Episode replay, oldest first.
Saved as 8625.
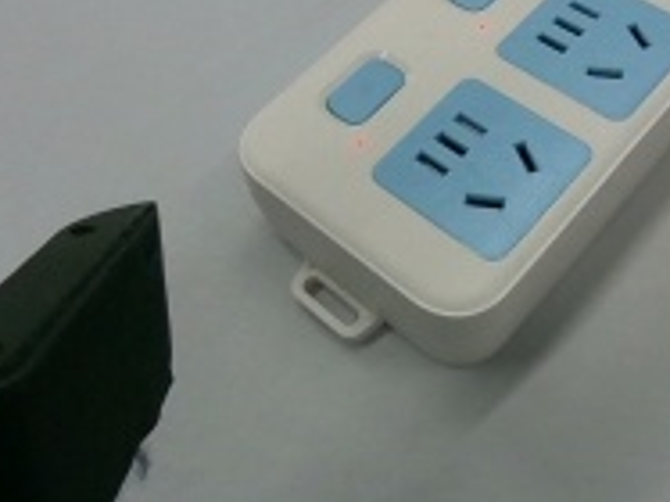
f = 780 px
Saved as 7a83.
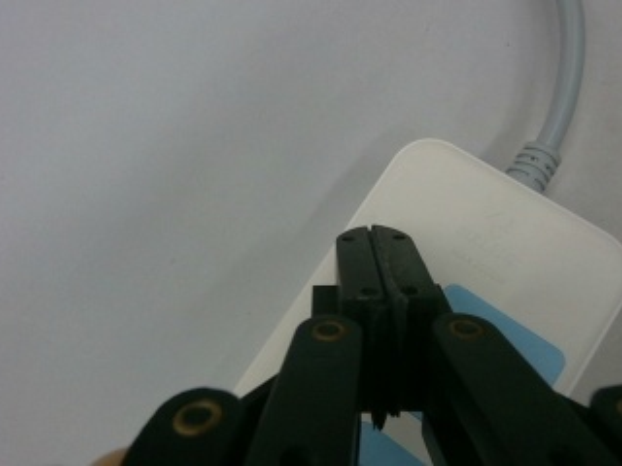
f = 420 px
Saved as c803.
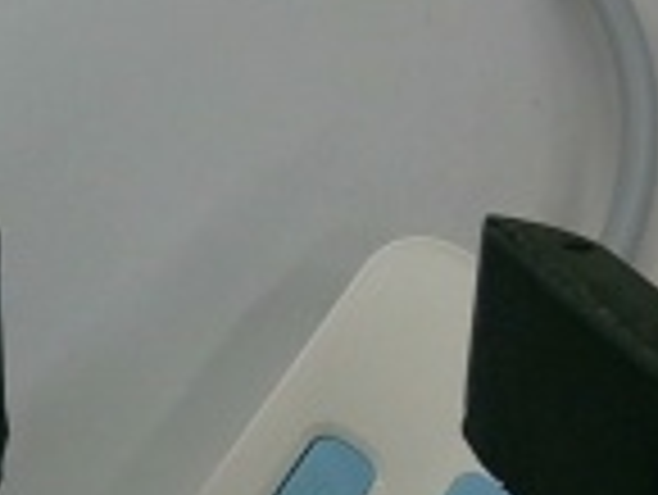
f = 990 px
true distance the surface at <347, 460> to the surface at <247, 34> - 11.2cm.
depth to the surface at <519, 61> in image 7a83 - 14.8cm.
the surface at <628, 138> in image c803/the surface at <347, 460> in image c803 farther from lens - The surface at <628, 138> in image c803.
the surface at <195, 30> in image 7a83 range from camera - 17.5cm.
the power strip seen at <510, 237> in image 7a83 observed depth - 11.0cm.
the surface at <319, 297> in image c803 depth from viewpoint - 20.4cm.
